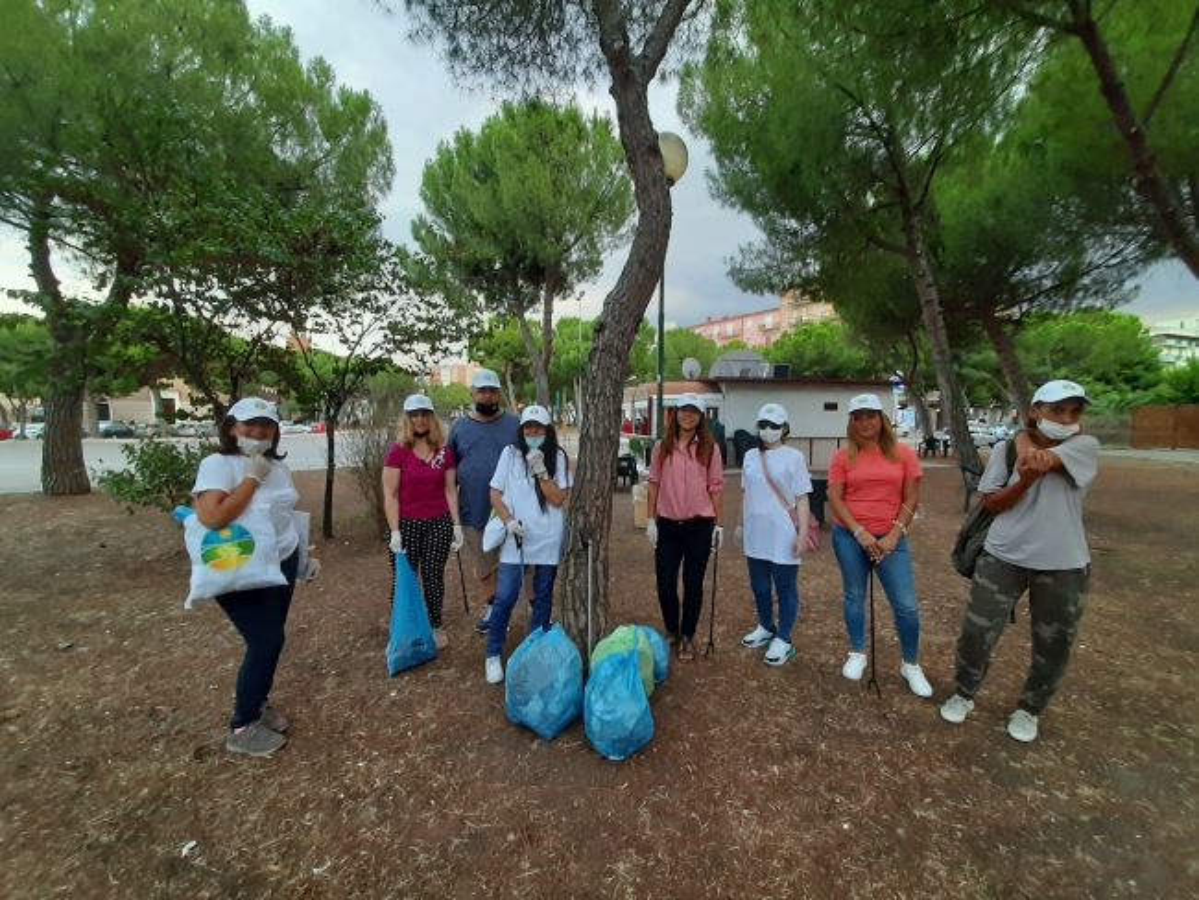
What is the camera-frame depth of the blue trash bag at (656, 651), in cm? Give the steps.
Edges: (641, 624), (657, 687)
Real span parallel to the image plane ≈ 35.5 cm
Apparent span = √((657 - 641)² + (687 - 624)²) = 65 px
Focal length ≈ 550 px
Distance from the camera = focal length × real span / apparent span = 550 × 35.5 / 65 = 300.4 cm
